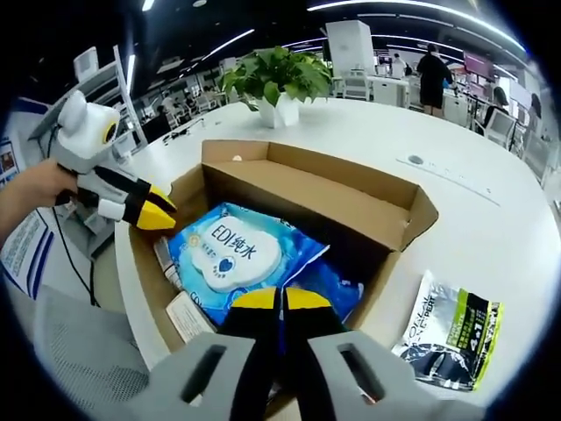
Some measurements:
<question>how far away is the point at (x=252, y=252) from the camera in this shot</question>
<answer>~155 millimetres</answer>
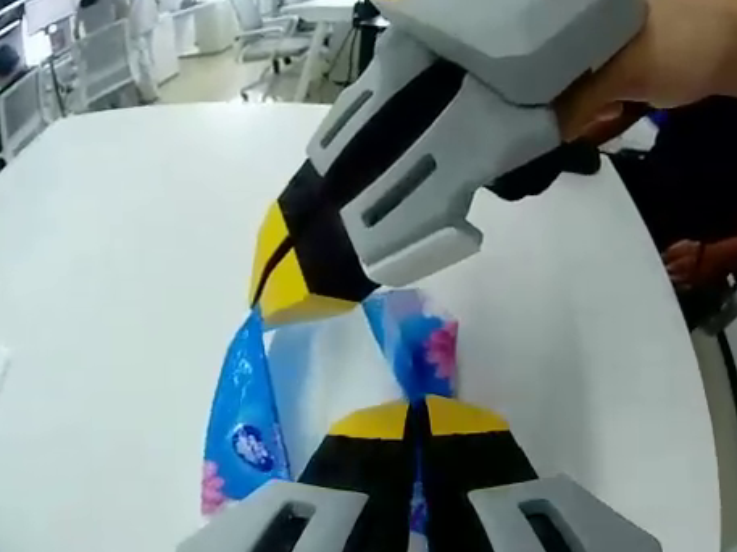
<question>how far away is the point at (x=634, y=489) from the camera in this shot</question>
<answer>~123 millimetres</answer>
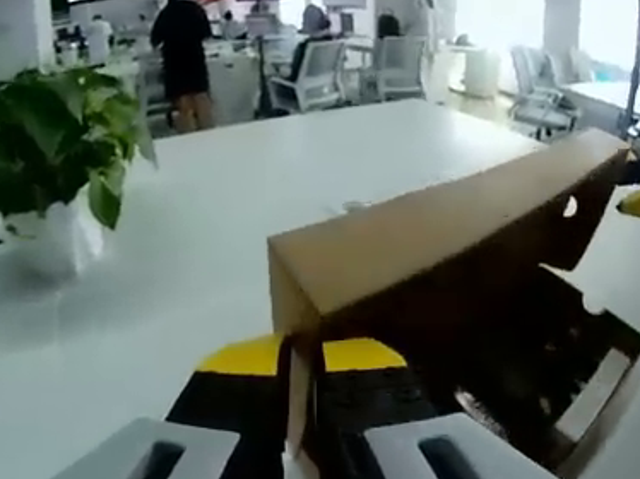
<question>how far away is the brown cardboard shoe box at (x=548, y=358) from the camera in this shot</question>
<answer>~268 millimetres</answer>
